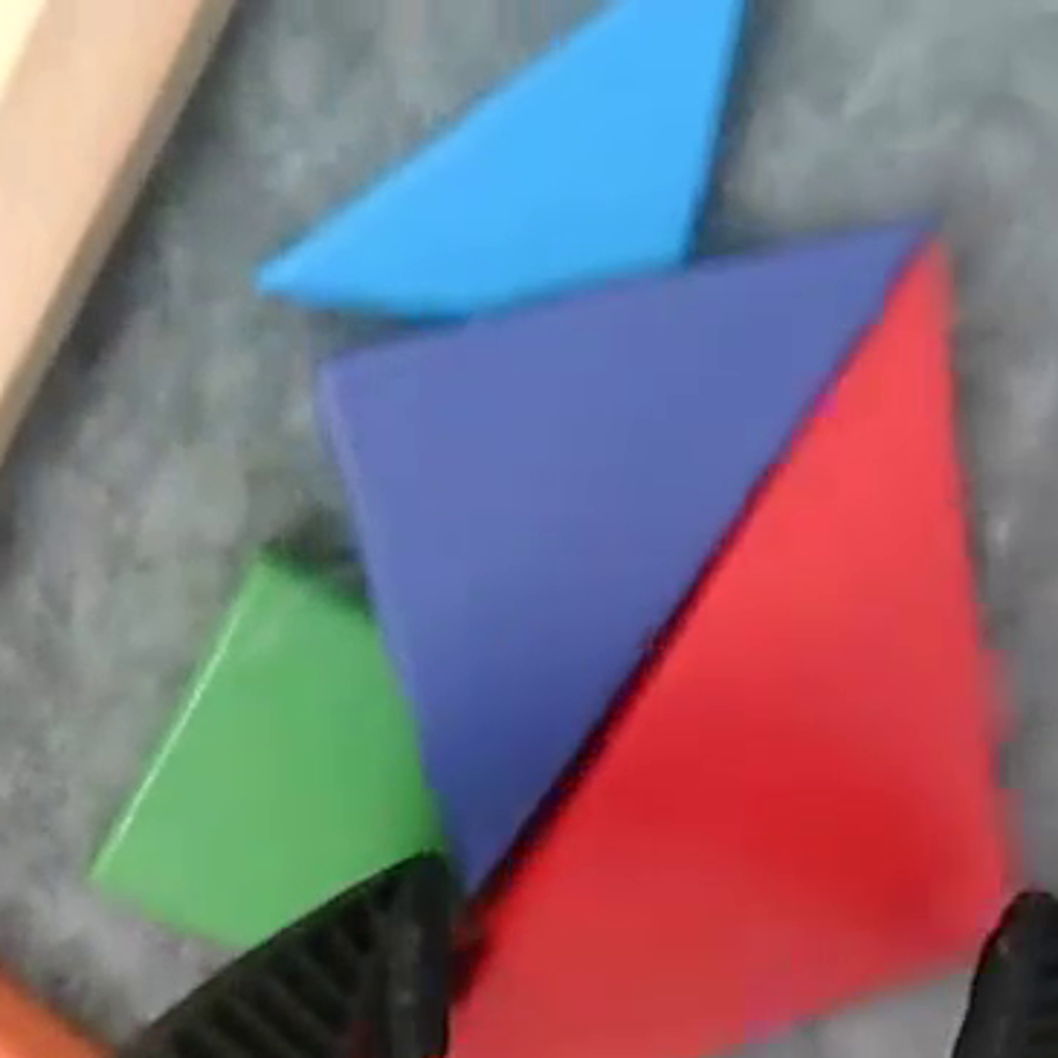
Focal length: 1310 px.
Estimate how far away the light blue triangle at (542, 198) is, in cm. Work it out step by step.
Physical size ≈ 1.6 cm
Opposite edges: (474, 106), (602, 278)
Size in pixels = √((602 − 474)² + (278 − 106)²) = 214 px
Depth = focal length × physical size / size in pixels = 1310 × 1.6 / 214 = 9.8 cm
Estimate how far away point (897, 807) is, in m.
0.119
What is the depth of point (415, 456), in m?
0.106
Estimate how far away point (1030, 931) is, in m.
0.110
